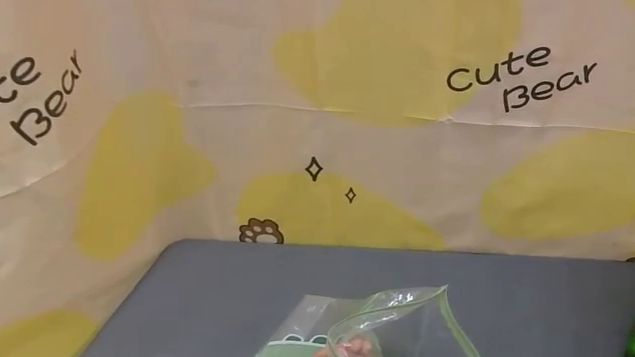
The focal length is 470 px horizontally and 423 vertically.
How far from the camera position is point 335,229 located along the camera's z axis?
782 millimetres

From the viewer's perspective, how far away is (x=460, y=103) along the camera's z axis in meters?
0.587

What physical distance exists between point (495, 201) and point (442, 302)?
27.2 centimetres

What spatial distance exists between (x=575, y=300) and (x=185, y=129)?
62.6cm

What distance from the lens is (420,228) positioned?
729 millimetres

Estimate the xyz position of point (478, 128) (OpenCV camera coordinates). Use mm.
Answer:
(210, -75, 599)

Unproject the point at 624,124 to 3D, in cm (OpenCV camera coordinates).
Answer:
(38.9, -8.0, 53.9)

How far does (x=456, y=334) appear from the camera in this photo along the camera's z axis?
451mm

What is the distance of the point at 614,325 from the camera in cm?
56.6

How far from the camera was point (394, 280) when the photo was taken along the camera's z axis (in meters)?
0.722

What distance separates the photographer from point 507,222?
67.8 cm

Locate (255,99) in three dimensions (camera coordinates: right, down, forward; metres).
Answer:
(-0.077, -0.116, 0.677)

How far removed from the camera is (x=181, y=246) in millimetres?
850

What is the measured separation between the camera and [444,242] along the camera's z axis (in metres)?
0.733

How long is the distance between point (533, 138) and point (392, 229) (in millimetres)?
278
